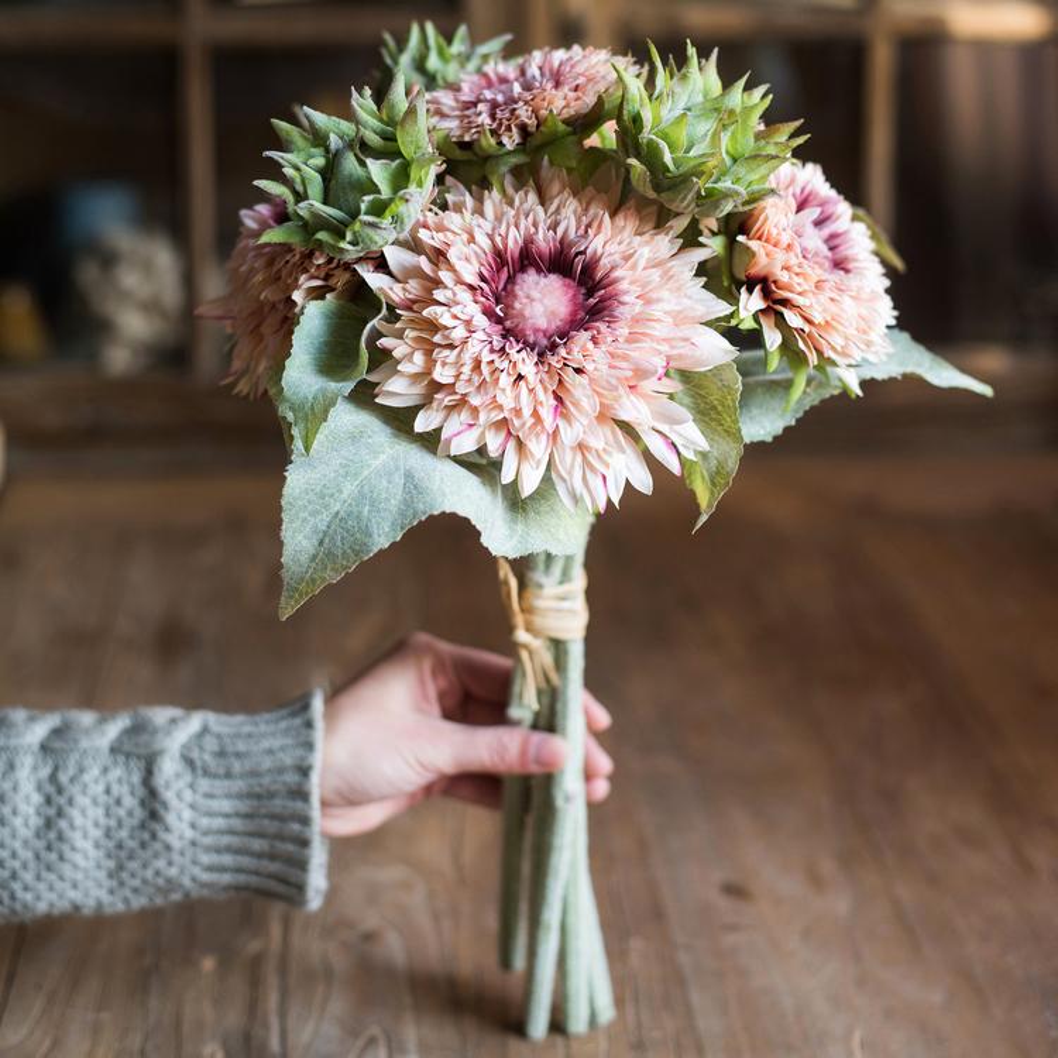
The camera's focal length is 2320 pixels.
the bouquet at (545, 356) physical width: 26cm.
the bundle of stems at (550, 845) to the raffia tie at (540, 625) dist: 9cm.
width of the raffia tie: 3cm.
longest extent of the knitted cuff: 7cm.
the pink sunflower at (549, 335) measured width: 12cm.
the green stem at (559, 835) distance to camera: 90cm.
